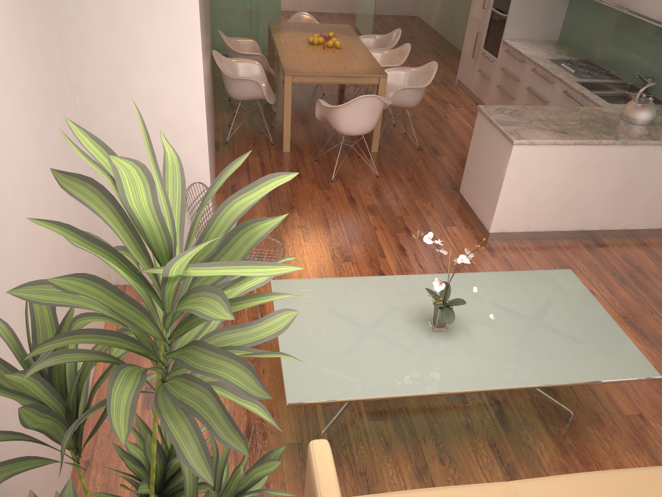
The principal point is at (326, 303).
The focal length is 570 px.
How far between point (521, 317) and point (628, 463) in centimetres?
97

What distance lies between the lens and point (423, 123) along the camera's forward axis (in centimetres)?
692

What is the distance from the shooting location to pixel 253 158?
19.1 feet

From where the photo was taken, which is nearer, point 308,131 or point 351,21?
point 308,131

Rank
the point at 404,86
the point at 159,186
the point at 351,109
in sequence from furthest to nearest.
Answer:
the point at 404,86, the point at 351,109, the point at 159,186

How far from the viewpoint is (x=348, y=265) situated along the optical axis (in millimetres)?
4413

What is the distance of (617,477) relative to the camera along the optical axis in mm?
2494

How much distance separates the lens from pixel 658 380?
3620 millimetres

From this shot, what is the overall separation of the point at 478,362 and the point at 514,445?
65cm

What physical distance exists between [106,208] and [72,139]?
89.9 inches

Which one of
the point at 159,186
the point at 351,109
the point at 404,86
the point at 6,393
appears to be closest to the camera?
the point at 159,186

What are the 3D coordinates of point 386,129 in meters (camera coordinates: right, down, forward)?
(0.71, -2.05, 6.71)

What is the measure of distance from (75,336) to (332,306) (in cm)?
205

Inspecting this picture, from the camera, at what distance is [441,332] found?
297cm

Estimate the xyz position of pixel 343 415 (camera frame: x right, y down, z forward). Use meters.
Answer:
(0.09, 0.63, 3.22)

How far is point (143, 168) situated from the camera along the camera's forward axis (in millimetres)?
956

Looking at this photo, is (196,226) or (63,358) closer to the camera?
(196,226)

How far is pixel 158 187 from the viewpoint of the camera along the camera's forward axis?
113cm

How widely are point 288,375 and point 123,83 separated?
192cm

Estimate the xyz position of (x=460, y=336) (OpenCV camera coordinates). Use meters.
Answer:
(0.69, 0.17, 2.96)

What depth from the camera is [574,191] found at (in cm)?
465

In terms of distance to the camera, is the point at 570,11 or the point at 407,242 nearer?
the point at 407,242

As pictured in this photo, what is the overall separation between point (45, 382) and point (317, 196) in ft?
13.4
